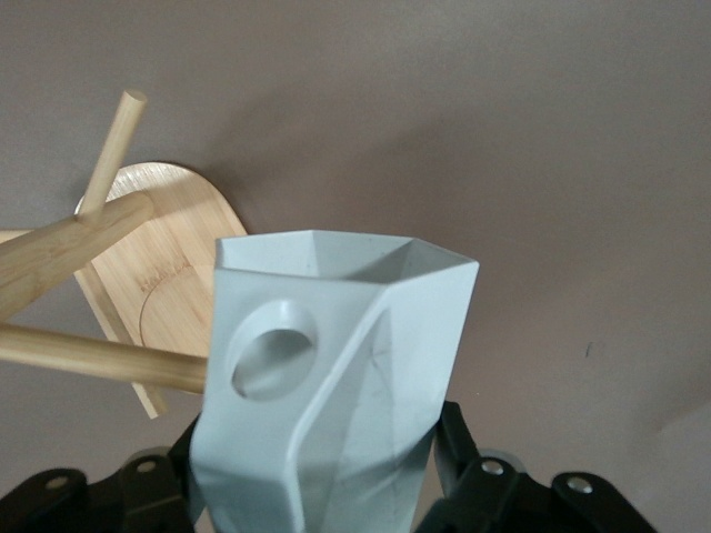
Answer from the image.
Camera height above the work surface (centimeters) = 38.6
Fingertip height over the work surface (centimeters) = 24.7
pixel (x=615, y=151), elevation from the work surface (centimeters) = 0.0
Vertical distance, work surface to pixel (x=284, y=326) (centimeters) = 27.1
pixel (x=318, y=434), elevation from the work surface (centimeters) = 28.1
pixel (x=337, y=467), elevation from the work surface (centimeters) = 27.8
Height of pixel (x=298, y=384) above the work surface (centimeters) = 28.0
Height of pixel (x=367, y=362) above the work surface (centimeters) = 27.8
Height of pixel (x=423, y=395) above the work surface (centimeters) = 26.9
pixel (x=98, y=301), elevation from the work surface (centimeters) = 15.9
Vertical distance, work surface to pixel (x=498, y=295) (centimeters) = 0.0
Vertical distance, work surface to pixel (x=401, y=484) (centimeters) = 26.9
